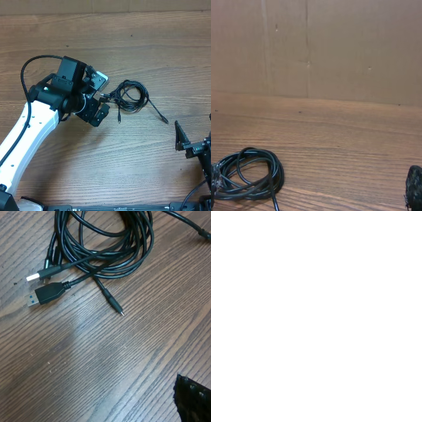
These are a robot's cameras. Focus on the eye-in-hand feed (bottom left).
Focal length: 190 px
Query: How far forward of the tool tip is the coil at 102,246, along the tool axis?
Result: 18.6 cm
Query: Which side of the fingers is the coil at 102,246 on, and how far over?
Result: right by 2.1 cm
